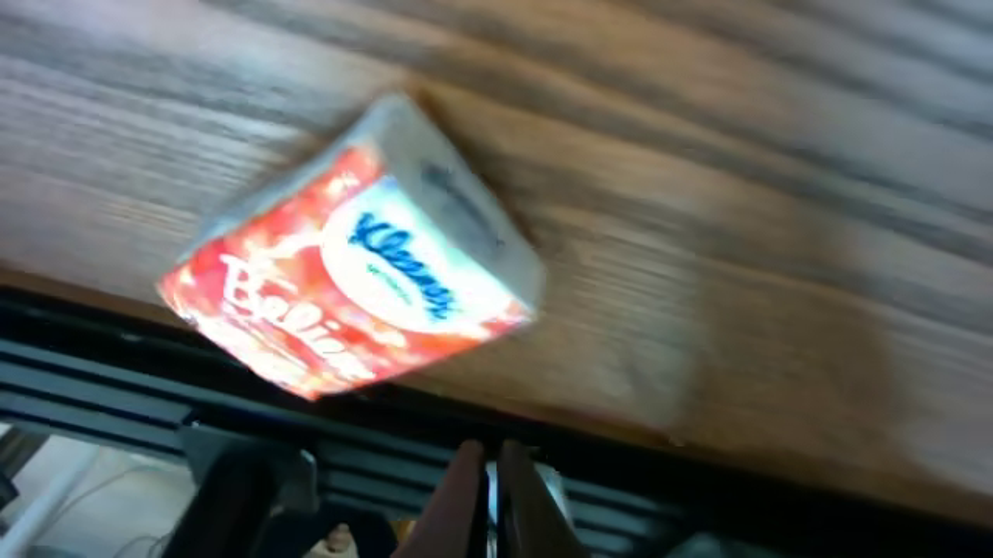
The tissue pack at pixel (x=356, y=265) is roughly 1.9 in across.
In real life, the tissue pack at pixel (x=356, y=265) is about 2.7 in long.
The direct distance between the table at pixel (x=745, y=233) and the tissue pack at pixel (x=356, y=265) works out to 3.5 in.
